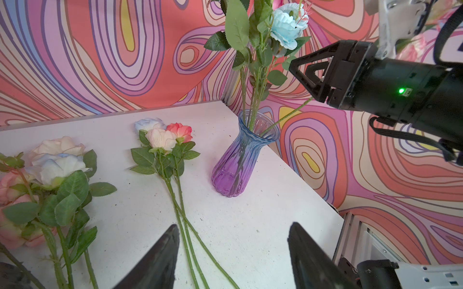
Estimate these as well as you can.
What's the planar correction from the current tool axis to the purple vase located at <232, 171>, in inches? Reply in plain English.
In gripper coordinates, pointing the fingers straight at the purple vase located at <232, 171> calls for a shift of 0.1 in to the right and 6.1 in down.
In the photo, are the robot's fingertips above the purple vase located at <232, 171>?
No.
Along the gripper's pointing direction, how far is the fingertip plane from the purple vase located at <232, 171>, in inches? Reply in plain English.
To be level with the purple vase located at <232, 171>, the gripper must still advance 10.6 in.
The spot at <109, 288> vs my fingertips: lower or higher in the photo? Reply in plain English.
The spot at <109, 288> is lower in the photo.
